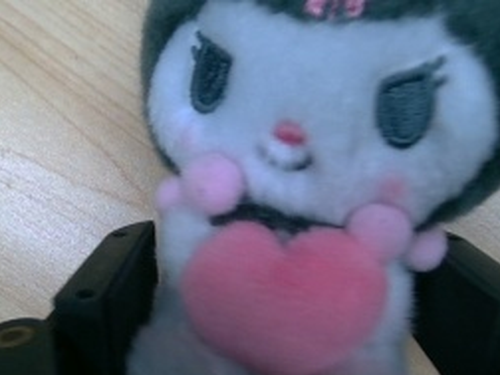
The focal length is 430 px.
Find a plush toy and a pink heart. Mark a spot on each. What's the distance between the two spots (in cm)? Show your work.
Plush toy: at (344, 112), depth ~ 6.4 cm
Pink heart: at (282, 300), depth ~ 6.3 cm
Offset across the image ~ 2.9 cm
Depth offset = 6.4 - 6.3 = 0.1 cm
Distance = sqrt(offset across the image**2 + depth offset**2) = sqrt(2.9**2 + 0.1**2) = 2.9 cm
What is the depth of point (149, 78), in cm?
7.6
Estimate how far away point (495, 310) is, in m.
0.067
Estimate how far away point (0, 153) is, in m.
0.113
